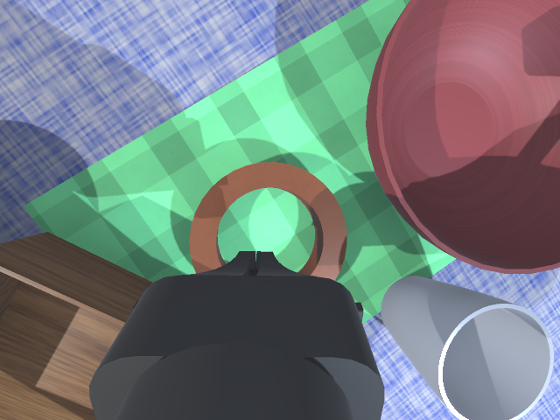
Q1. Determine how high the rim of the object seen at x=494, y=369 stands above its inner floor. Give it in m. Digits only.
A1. 0.086

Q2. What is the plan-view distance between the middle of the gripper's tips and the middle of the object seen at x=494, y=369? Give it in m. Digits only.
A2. 0.148

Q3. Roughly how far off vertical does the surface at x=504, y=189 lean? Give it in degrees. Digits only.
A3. 51

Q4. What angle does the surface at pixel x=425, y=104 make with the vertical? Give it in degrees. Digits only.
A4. 90

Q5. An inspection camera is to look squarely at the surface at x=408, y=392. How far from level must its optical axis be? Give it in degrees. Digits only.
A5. 90

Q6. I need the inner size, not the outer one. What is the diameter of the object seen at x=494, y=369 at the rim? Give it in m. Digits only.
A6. 0.069

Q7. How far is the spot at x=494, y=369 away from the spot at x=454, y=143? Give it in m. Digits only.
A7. 0.168

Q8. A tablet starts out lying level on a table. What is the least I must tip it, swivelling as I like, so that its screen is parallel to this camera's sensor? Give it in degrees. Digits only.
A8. 9

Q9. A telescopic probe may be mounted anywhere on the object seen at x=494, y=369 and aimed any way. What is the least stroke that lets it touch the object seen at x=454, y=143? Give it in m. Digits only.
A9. 0.015

